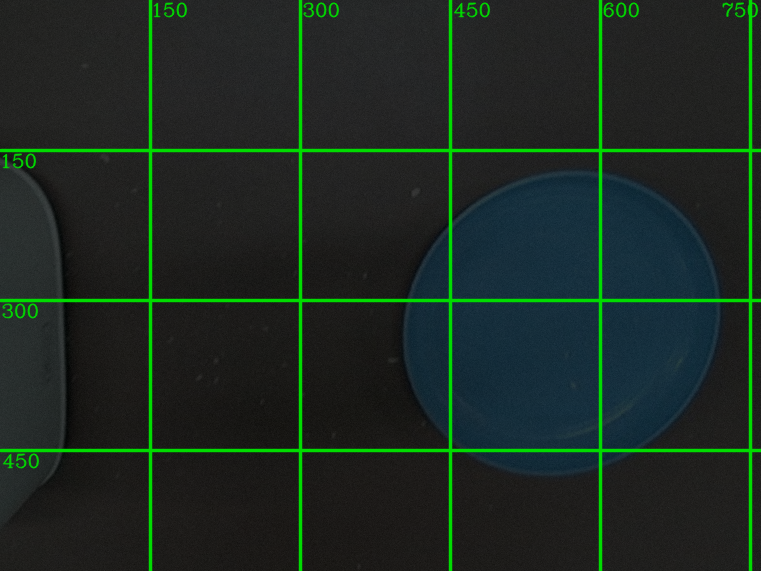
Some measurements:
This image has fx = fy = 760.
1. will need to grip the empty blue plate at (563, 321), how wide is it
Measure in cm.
20.1 cm
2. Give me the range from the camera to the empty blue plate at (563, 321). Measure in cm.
49.1 cm
